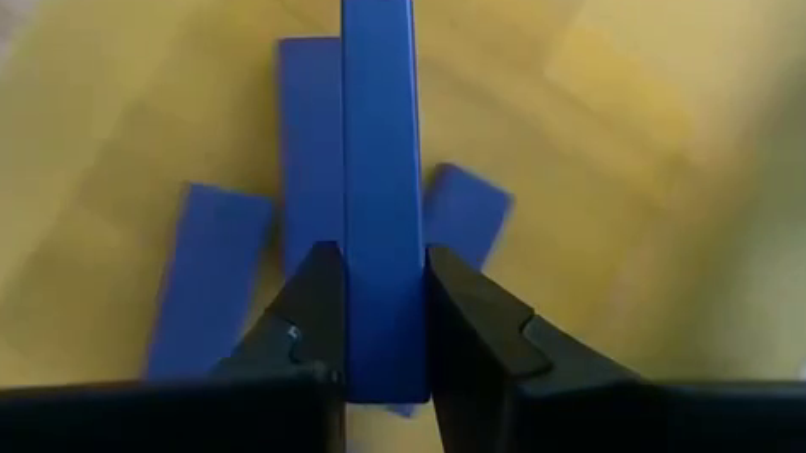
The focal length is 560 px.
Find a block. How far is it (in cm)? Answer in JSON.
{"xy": [383, 238], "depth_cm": 9.8}
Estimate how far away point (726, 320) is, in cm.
20.9
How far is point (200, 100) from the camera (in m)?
0.179
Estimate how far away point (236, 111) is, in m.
0.180
